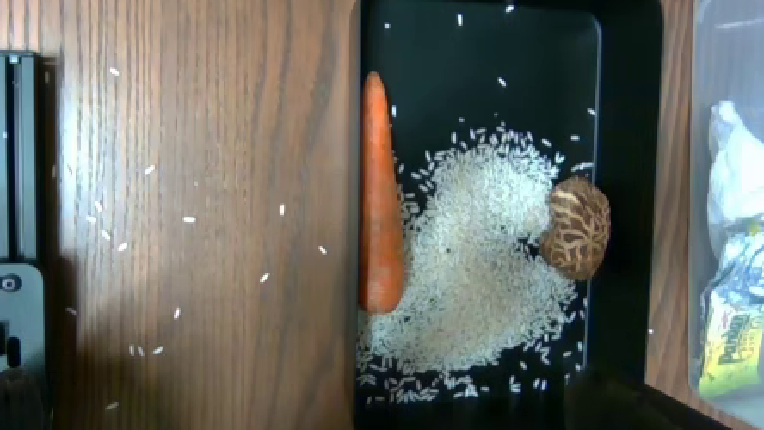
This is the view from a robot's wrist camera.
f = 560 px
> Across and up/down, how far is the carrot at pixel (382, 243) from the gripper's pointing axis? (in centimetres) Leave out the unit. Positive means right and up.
[4.3, -8.6]
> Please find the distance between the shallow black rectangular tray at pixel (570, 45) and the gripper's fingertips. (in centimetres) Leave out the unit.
33.2
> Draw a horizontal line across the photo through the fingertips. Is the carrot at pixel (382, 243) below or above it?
above
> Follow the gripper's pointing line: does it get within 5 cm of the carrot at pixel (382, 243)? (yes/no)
no
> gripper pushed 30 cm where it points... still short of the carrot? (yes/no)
no
